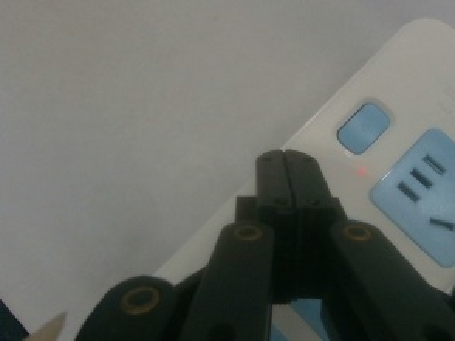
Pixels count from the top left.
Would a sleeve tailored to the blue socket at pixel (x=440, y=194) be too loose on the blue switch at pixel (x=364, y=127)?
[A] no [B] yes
B
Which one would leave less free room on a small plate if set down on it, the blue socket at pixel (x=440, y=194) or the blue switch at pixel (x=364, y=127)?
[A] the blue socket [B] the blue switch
A
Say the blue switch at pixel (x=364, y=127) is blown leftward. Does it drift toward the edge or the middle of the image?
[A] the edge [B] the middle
B
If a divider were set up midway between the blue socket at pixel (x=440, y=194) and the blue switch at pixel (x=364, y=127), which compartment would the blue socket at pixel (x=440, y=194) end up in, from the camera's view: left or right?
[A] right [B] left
A
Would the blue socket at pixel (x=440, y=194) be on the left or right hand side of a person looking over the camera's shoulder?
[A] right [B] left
A
